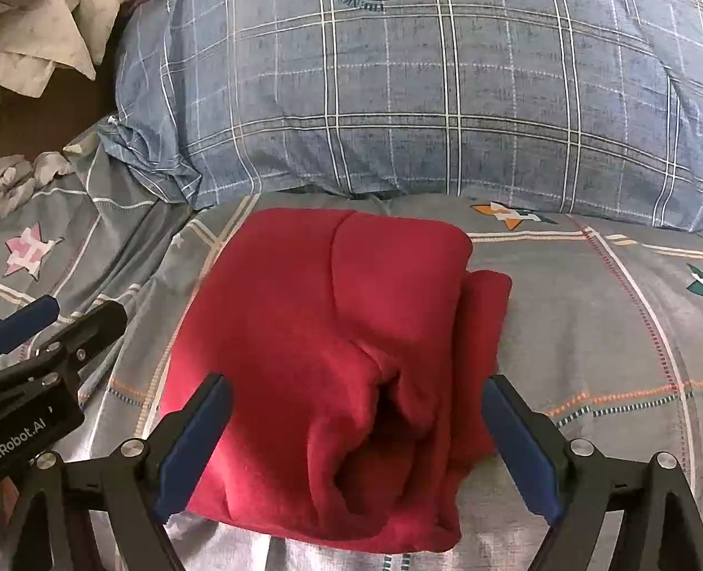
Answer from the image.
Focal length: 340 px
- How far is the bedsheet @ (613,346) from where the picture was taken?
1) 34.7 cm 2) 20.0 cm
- 2
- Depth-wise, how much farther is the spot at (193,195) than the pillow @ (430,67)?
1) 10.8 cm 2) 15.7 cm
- 2
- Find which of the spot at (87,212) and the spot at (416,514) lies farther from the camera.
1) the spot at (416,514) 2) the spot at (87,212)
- 2
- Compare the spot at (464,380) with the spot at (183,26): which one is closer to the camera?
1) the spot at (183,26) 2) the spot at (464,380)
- 2
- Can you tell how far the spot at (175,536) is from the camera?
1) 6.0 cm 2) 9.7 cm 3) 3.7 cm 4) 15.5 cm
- 4
